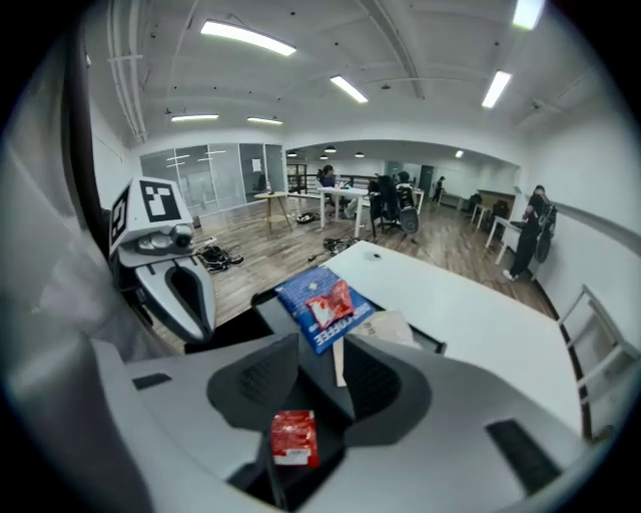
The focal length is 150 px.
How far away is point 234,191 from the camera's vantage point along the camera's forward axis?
4303 mm

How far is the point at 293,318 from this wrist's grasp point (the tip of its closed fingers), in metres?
0.10

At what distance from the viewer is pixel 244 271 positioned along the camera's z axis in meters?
1.64

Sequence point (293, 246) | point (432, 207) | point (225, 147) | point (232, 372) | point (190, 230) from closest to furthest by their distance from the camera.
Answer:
point (232, 372)
point (190, 230)
point (293, 246)
point (225, 147)
point (432, 207)

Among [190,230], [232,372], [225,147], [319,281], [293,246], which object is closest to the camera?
[232,372]

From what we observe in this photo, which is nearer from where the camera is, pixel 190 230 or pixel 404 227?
pixel 190 230

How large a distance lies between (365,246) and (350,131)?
181.90 inches

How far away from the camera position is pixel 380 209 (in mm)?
2354

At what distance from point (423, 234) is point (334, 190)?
1903 millimetres

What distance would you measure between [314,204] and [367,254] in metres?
4.11

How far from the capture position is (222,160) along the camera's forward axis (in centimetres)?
366.2

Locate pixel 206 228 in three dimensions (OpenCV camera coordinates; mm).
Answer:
(-2573, -680, 2860)

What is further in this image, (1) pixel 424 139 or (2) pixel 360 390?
(1) pixel 424 139

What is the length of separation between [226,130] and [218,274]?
4.76 metres

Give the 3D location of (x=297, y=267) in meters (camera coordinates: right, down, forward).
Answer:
(-0.285, 0.089, 1.744)

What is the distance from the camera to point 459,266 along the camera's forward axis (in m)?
1.74

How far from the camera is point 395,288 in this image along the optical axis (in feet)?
1.15

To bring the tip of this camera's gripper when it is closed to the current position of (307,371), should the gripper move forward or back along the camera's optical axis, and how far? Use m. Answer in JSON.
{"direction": "forward", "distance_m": 0.030}

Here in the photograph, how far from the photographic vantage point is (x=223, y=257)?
1748 mm

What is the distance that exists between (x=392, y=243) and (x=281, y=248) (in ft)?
5.50

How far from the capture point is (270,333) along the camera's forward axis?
17.4 cm

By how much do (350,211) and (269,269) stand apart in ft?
7.56

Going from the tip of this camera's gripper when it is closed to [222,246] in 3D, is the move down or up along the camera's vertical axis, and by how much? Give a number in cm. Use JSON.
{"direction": "up", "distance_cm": 25.0}

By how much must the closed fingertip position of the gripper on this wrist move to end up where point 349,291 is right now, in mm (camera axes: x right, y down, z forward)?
(44, -9, 100)

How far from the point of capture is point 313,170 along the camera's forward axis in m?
5.11

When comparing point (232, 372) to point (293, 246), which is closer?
point (232, 372)

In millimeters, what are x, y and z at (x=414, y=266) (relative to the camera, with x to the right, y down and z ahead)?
(285, 20, 429)
